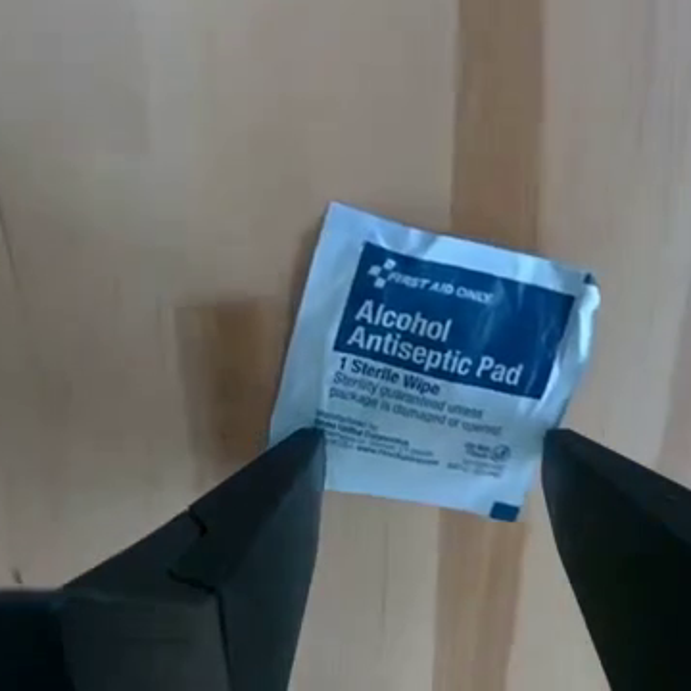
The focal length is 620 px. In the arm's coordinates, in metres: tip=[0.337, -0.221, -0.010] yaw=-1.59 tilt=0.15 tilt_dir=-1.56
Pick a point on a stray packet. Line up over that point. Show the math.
Stray packet: at (440, 344)
Spot straight below the gripper: (442, 451)
Gap right in the picture ≈ -0.001 m
Gap up in the picture ≈ 0.020 m
Picture right, in the arm's axes = (cos(yaw), sin(yaw)) = (cos(-1.59), sin(-1.59)) = (-0.019, -1.000)
Picture up, in the arm's axes = (-sin(yaw), cos(yaw)) = (1.000, -0.019)
Move = gap right × picture right + gap up × picture up = -0.001 × (-0.019, -1.000) + 0.020 × (1.000, -0.019) = (0.020, 0.001) m
Target = tip + move = (0.337, -0.221) + (0.020, 0.001) = (0.357, -0.220) m
Distance to move = √(0.020² + 0.001²) = 0.02002 m
Lined up to begin with (within 0.02 m)? 0.02002 ≥ 0.02, so no
